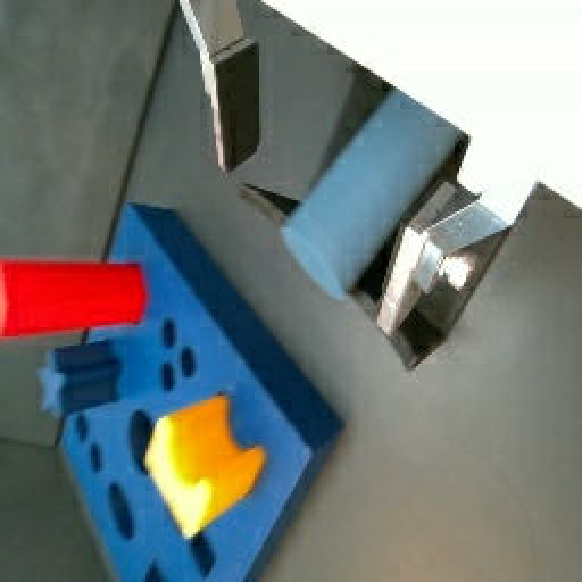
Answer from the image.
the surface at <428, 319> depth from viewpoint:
8 inches
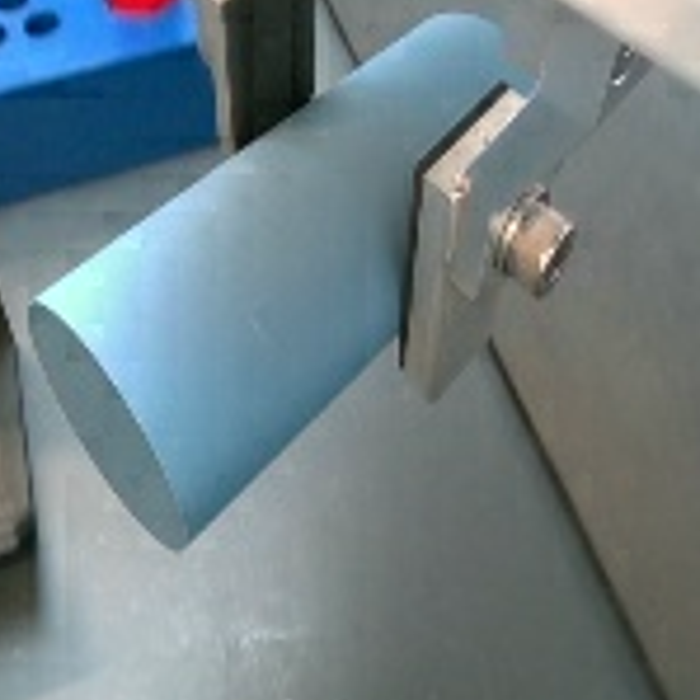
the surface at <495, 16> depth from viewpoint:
15 inches
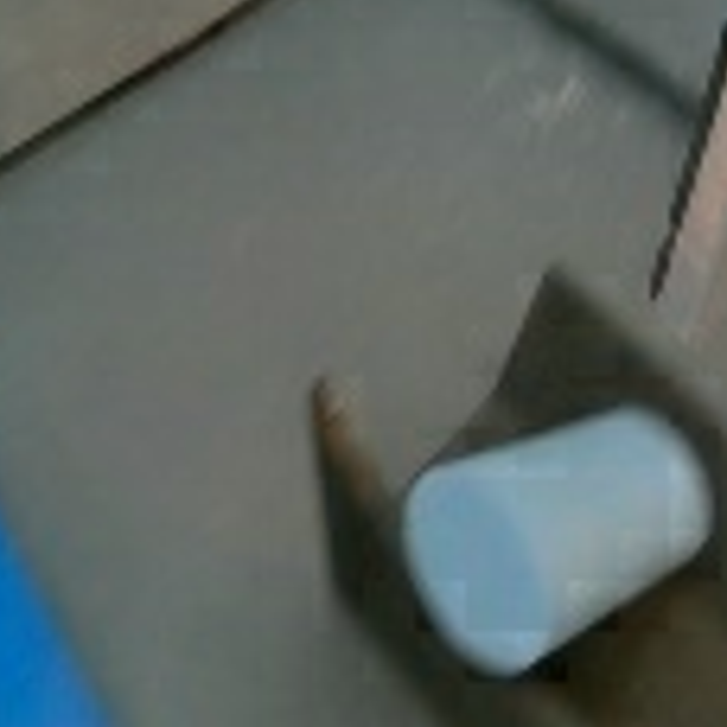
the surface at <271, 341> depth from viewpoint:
15 inches
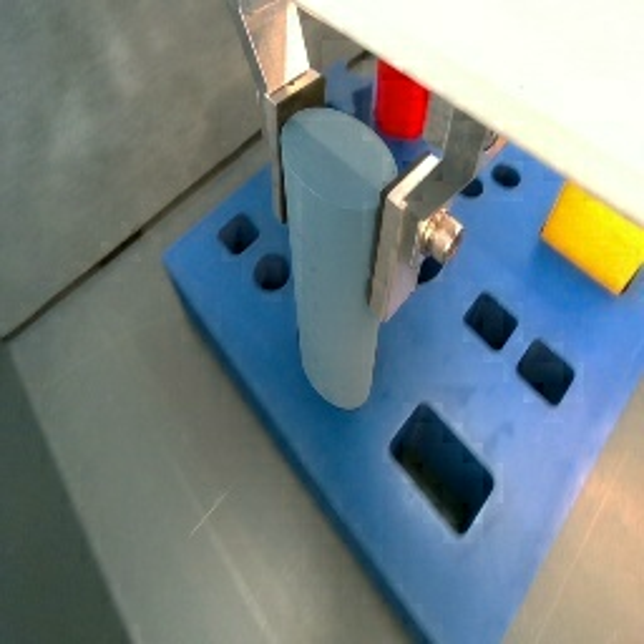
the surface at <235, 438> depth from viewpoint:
10 inches
